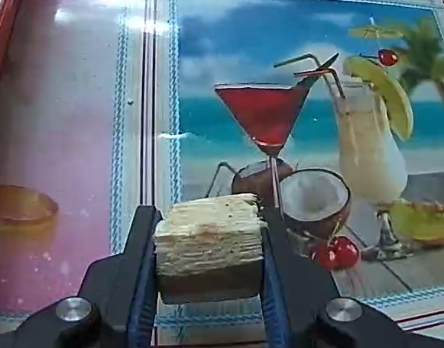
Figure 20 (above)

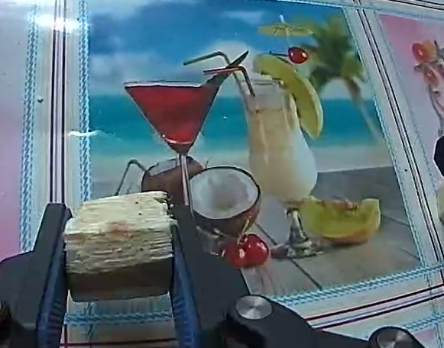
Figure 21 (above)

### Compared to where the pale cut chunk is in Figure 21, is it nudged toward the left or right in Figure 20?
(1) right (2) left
1

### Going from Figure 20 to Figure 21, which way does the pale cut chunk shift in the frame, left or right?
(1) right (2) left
2

